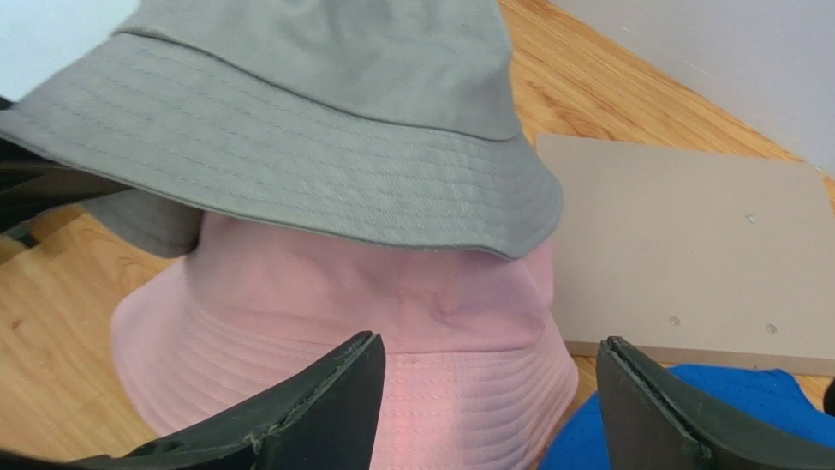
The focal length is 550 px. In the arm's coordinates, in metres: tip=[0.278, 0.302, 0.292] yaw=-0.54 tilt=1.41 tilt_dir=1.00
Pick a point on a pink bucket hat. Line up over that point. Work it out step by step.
Pink bucket hat: at (277, 289)
Going straight down, the gripper lands at: (462, 436)
Error right in the picture ≈ -0.079 m
Error up in the picture ≈ 0.053 m
Picture right, in the arm's axes = (cos(yaw), sin(yaw)) = (cos(-0.54), sin(-0.54)) = (0.858, -0.514)
Picture up, in the arm's axes = (-sin(yaw), cos(yaw)) = (0.514, 0.858)
Move = error right × picture right + error up × picture up = -0.079 × (0.858, -0.514) + 0.053 × (0.514, 0.858) = (-0.041, 0.086) m
Goal = tip + move = (0.278, 0.302) + (-0.041, 0.086) = (0.237, 0.388) m
Distance to move = √((-0.041)² + 0.086²) = 0.095 m
Already lined up (within 0.02 m)? 0.095 ≥ 0.02, so no
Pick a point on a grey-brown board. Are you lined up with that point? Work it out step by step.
Grey-brown board: at (706, 270)
Going straight down, the gripper lands at: (462, 436)
Error right in the picture ≈ 0.230 m
Error up in the picture ≈ 0.198 m
Picture right, in the arm's axes = (cos(yaw), sin(yaw)) = (cos(-0.54), sin(-0.54)) = (0.858, -0.514)
Picture up, in the arm's axes = (-sin(yaw), cos(yaw)) = (0.514, 0.858)
Move = error right × picture right + error up × picture up = 0.230 × (0.858, -0.514) + 0.198 × (0.514, 0.858) = (0.299, 0.052) m
Goal = tip + move = (0.278, 0.302) + (0.299, 0.052) = (0.577, 0.354) m
Distance to move = √(0.299² + 0.052²) = 0.303 m
Lined up (within 0.02 m)? 0.303 ≥ 0.02, so no
